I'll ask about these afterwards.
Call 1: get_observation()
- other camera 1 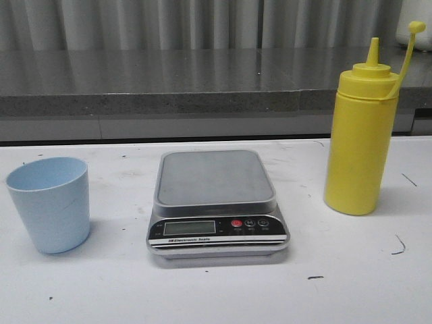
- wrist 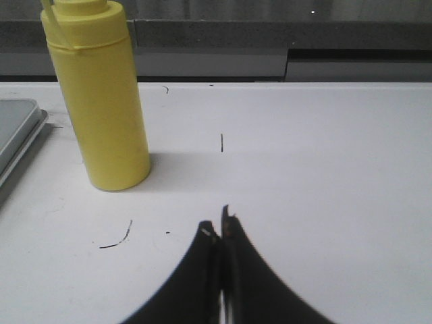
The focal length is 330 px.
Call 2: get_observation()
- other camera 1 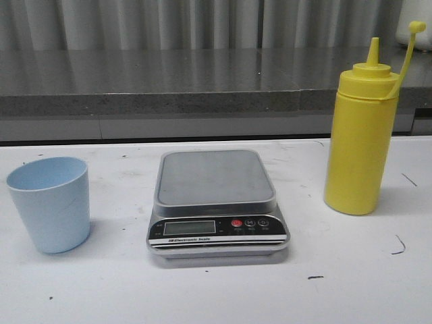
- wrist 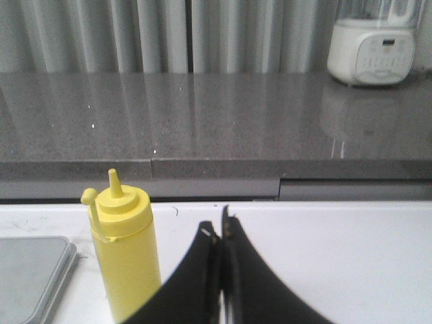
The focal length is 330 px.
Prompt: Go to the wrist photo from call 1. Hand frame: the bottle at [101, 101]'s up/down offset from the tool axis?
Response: Shift 17 millimetres up to line up.

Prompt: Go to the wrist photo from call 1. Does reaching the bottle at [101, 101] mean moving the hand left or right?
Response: Hmm, left.

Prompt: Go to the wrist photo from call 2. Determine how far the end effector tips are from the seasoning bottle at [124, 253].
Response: 239 millimetres from the fingertips.

